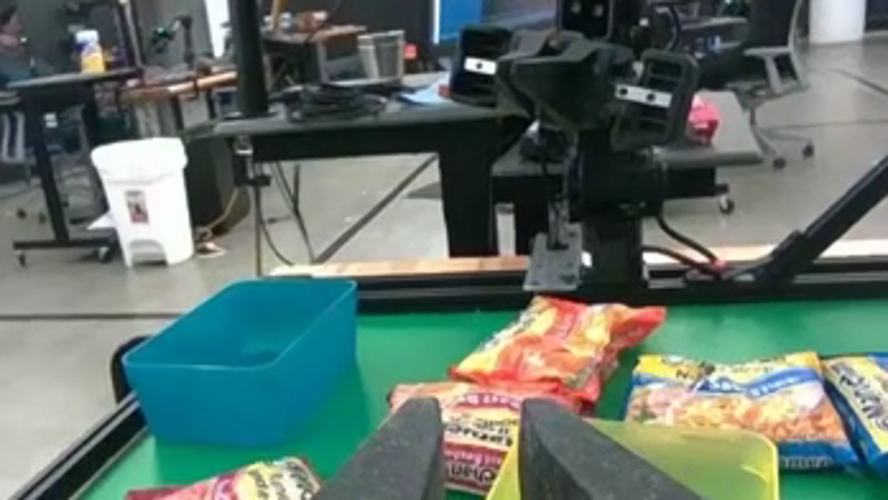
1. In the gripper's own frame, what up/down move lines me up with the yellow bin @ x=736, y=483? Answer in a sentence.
The gripper's vertical error to the yellow bin @ x=736, y=483, expressed in its own frame, is 0.180 meters down.
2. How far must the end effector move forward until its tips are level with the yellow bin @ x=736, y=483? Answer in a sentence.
Along where the gripper points, the separation between its tips and the yellow bin @ x=736, y=483 is 0.263 meters.
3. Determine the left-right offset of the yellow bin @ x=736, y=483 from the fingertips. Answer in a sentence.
The arm's lateral step to align the jaws with the yellow bin @ x=736, y=483 is 0.156 meters to the right.
